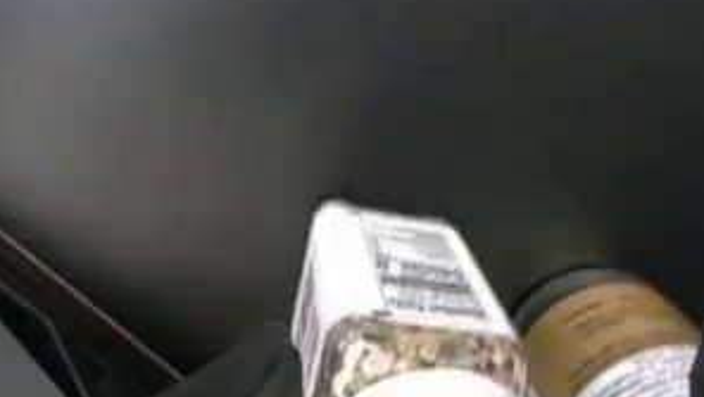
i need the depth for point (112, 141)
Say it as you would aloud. Nine inches.
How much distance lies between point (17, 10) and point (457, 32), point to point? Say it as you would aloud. Five inches.
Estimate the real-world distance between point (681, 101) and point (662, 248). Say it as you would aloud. Two inches.
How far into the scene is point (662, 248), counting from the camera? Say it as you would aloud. Ten inches.
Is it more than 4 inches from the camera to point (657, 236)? Yes.
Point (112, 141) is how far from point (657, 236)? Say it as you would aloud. Seven inches.
